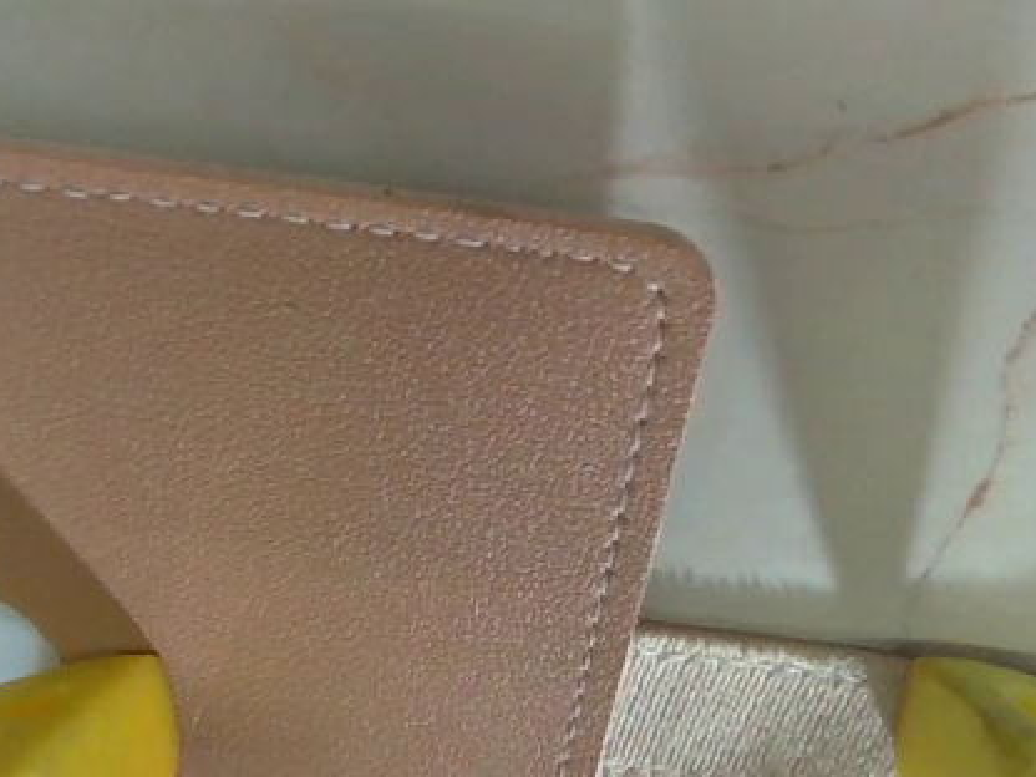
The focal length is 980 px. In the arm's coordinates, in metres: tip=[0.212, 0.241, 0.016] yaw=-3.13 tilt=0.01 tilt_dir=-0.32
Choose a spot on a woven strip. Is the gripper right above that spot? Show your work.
Woven strip: pixel (753, 708)
Where the gripper would land: (537, 708)
Offset right in the picture ≈ 0.022 m
Offset up in the picture ≈ -0.002 m
Picture right, in the arm's axes = (cos(yaw), sin(yaw)) = (cos(-3.13), sin(-3.13)) = (-1.000, -0.012)
Picture up, in the arm's axes = (-sin(yaw), cos(yaw)) = (0.012, -1.000)
Move = offset right × picture right + offset up × picture up = 0.022 × (-1.000, -0.012) + (-0.002) × (0.012, -1.000) = (-0.022, 0.002) m
Target = tip + move = (0.212, 0.241) + (-0.022, 0.002) = (0.190, 0.243) m
Distance to move = √((-0.022)² + 0.002²) = 0.022 m
Lined up (within 0.02 m)? 0.022 ≥ 0.02, so no
